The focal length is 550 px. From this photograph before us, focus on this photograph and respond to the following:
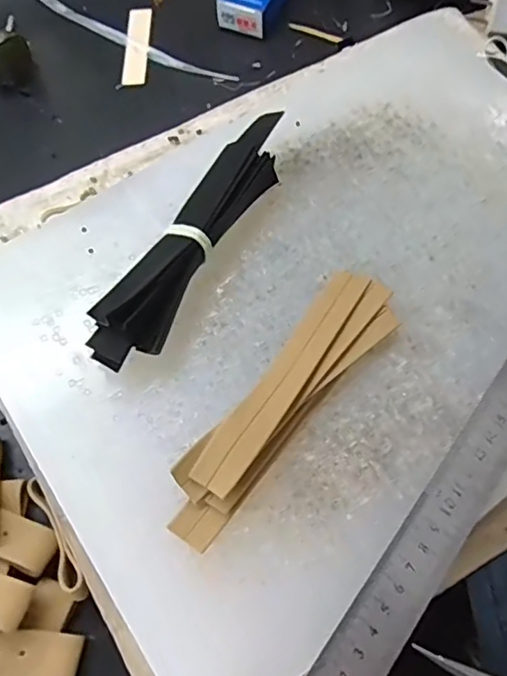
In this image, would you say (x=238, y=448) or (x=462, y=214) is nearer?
(x=238, y=448)

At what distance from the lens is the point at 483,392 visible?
0.268 metres

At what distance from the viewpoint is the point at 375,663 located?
222mm

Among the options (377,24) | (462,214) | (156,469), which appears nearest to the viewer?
(156,469)

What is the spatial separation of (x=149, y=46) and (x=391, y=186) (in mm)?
244

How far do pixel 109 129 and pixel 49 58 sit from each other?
93mm

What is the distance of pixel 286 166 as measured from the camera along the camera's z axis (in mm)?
327

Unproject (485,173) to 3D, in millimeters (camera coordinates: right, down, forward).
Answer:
(138, -97, 321)

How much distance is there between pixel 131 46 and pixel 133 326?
0.941 ft

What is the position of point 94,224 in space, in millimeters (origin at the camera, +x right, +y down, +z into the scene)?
(-89, -64, 312)

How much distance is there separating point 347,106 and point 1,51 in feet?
0.839

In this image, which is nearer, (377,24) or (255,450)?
(255,450)

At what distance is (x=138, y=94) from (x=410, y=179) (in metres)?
0.225

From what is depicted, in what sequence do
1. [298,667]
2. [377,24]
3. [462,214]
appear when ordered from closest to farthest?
[298,667], [462,214], [377,24]

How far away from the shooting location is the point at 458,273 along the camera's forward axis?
0.295 metres

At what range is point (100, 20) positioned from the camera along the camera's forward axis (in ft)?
1.462

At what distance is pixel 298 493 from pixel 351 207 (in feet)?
0.532

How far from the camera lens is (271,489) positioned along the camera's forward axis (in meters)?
0.251

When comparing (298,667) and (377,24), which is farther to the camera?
(377,24)

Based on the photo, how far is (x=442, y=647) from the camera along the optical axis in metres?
0.440

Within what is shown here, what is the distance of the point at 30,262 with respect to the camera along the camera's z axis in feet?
0.982

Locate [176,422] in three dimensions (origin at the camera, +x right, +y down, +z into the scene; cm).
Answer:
(-3.6, 4.0, 26.5)

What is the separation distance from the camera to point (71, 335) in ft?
0.934
